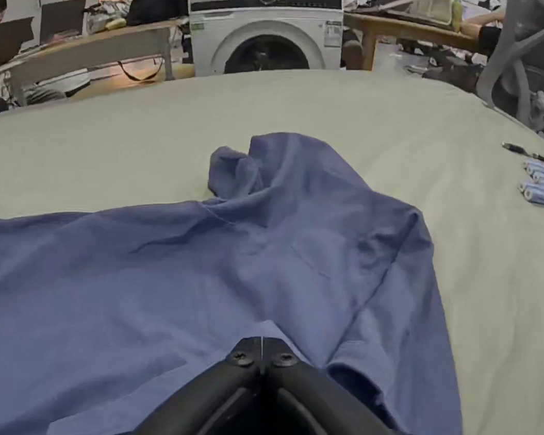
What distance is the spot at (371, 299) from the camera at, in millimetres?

It's roughly 185 mm from the lens.

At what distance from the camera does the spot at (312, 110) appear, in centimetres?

Somewhere near 49.8 cm.

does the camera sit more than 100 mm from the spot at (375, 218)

Yes

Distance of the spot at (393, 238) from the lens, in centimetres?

About 22.4 cm from the camera.

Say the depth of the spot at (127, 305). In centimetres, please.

That's 18.1 cm.

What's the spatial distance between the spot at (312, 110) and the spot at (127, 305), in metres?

Roughly 0.440 m in a straight line.

